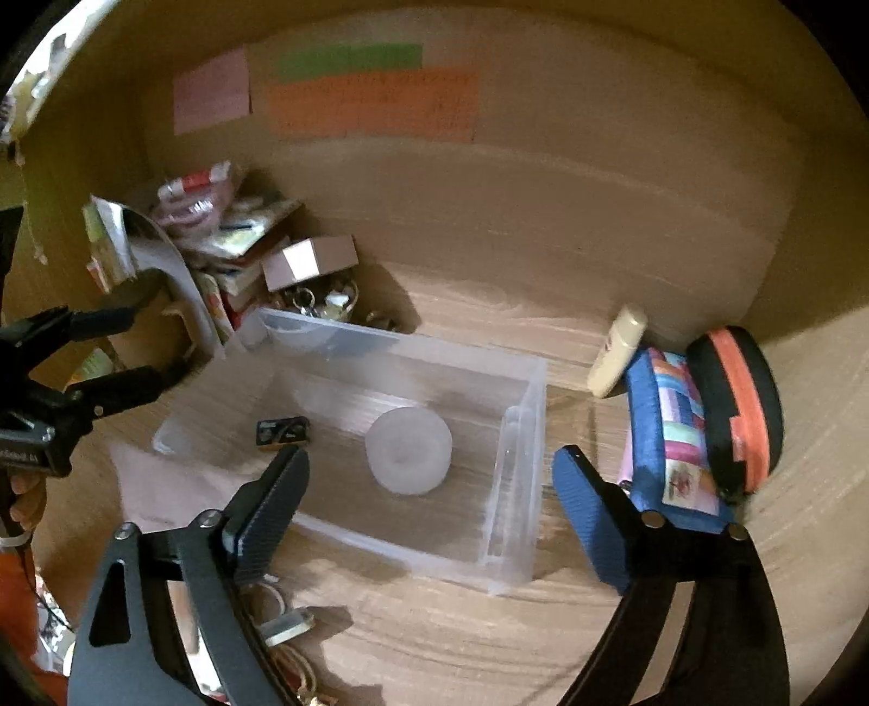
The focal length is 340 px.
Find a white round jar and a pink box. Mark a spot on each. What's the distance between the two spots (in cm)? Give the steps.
White round jar: at (409, 458), depth ≈ 23.6 cm
Pink box: at (313, 261), depth ≈ 27.9 cm
Difference in the image plane ≈ 18.3 cm
Depth difference = 27.9 - 23.6 = 4.3 cm
Distance = √(difference in the image plane² + depth difference²) = √(18.3² + 4.3²) = 18.8 cm
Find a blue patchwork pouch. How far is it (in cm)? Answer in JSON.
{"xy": [674, 435], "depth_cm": 21.1}
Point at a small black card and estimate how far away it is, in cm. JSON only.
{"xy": [281, 432], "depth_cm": 26.4}
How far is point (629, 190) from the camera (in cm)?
22.0
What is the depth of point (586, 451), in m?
0.279
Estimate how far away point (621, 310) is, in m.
0.274
